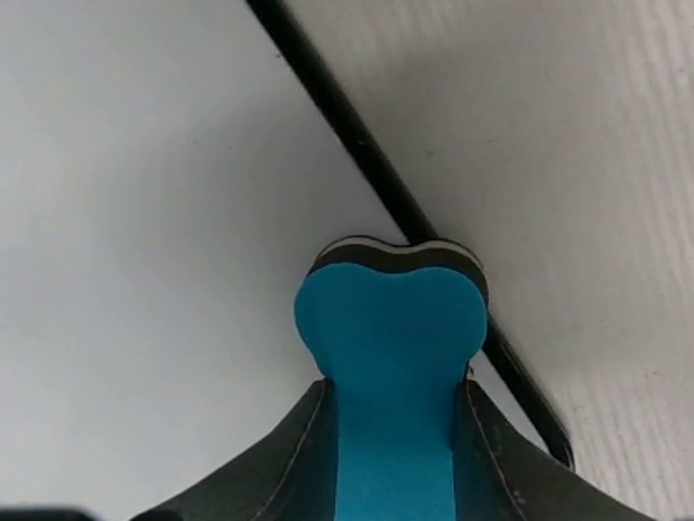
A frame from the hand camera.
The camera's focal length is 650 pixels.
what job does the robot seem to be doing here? It looks like it's wiping a whiteboard, or about to.
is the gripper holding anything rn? Yes, it's holding a blue foam or felt eraser with rounded lobes at the end.
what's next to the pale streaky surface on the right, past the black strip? A smooth white board with a black edge is next to it.
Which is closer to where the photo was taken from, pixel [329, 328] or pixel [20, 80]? pixel [329, 328]
